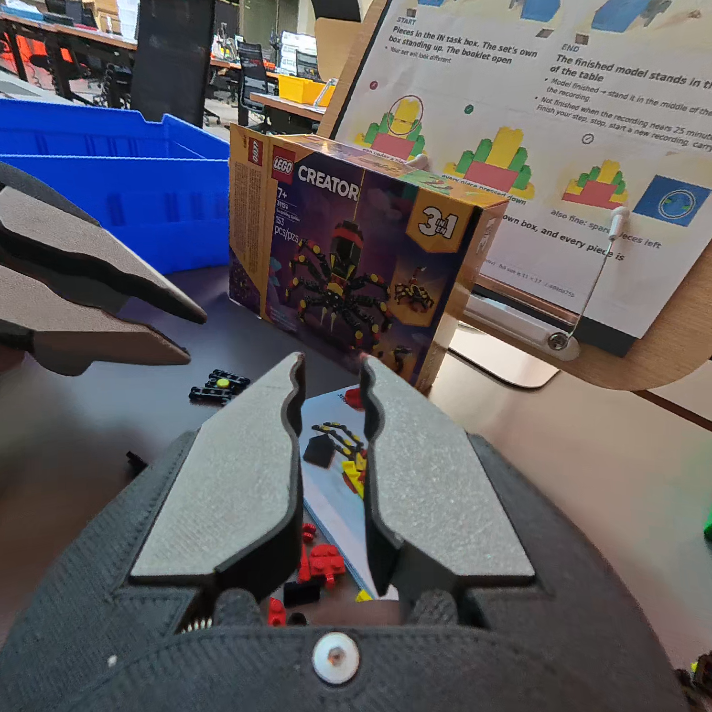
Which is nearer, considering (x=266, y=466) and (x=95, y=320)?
(x=266, y=466)

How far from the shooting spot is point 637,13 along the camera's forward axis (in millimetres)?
279

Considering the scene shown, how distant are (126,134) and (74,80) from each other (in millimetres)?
5766

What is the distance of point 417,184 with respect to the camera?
229 mm

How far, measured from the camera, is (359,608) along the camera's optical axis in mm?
162

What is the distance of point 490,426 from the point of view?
0.952 feet

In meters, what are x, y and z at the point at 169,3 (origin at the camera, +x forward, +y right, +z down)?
(1.316, -0.601, -1.113)

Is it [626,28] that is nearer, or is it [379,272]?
[379,272]

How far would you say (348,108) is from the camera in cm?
35.7

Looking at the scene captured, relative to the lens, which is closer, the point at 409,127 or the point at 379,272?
the point at 379,272

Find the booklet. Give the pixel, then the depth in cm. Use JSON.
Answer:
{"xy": [335, 471], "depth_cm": 22.0}

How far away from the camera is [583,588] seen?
61 mm

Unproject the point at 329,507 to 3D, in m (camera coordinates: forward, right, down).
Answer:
(0.199, -0.015, 0.082)

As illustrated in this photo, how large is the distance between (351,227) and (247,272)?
11.8 cm

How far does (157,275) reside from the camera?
195mm

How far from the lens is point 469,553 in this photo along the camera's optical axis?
65mm

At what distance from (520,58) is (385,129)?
10.3 centimetres
